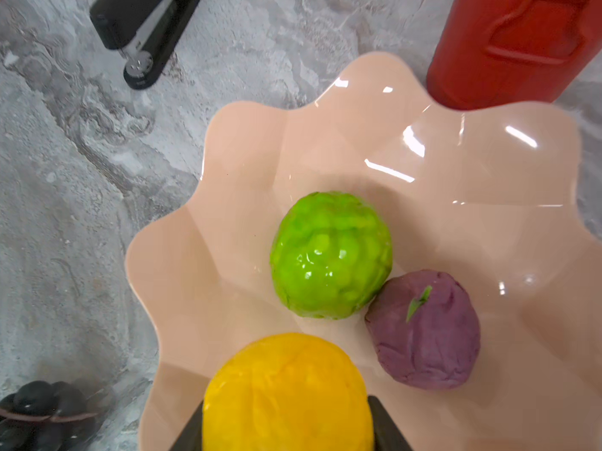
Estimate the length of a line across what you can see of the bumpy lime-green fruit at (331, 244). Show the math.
True span ≈ 6.3 cm
Edge pixels: (331, 192), (331, 318)
Span in the image = 318 − 192 = 126 px
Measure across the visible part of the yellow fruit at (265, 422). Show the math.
True span ≈ 4.0 cm
Edge pixels: (202, 422), (372, 422)
Span in the image = 372 − 202 = 170 px
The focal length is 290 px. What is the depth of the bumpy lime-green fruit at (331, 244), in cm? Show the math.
Depth = focal length × true span / span in the image = 290 × 6.3 / 126 = 14.5 cm
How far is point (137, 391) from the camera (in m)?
0.21
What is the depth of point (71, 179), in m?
0.27
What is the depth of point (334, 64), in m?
0.26
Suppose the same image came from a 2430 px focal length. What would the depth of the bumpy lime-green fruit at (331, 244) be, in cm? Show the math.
Depth = focal length × true span / span in the image = 2430 × 6.3 / 126 = 121.5 cm
